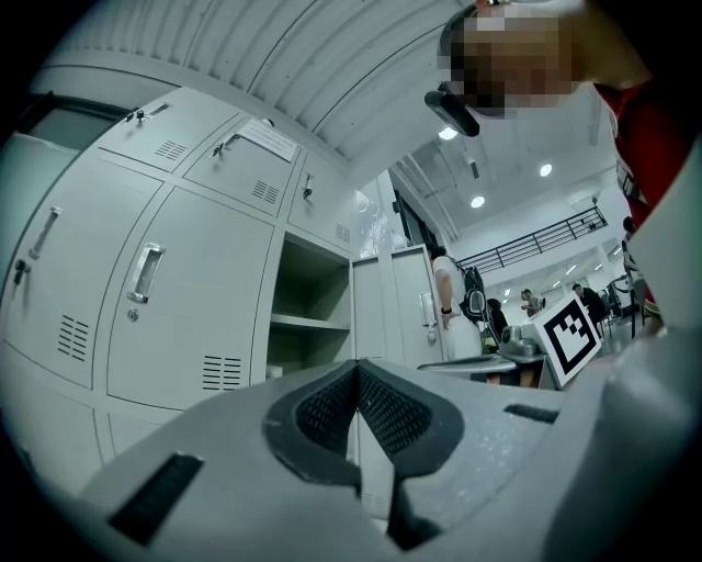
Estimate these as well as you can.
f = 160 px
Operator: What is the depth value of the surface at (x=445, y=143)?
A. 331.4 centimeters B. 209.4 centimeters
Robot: A. 331.4 centimeters
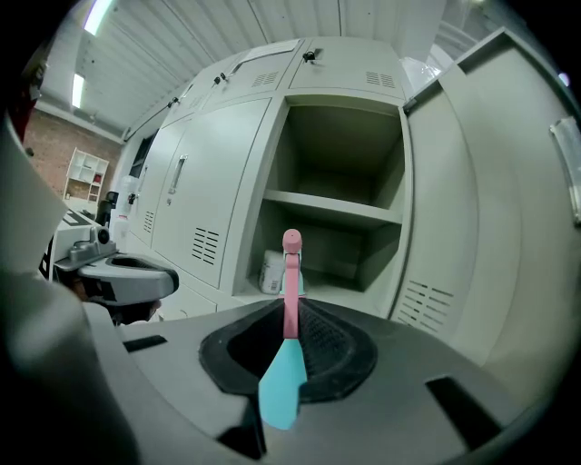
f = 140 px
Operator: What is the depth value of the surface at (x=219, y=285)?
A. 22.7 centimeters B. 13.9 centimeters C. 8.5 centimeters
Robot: A. 22.7 centimeters
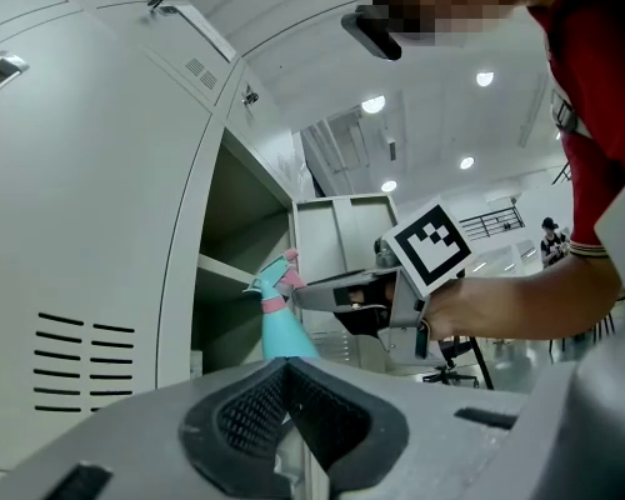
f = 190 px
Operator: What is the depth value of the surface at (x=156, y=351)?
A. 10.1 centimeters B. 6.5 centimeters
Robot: A. 10.1 centimeters
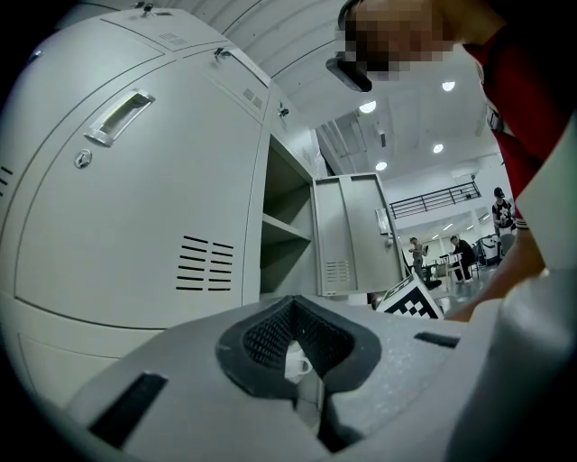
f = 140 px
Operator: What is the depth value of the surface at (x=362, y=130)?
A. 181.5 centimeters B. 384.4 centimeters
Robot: B. 384.4 centimeters
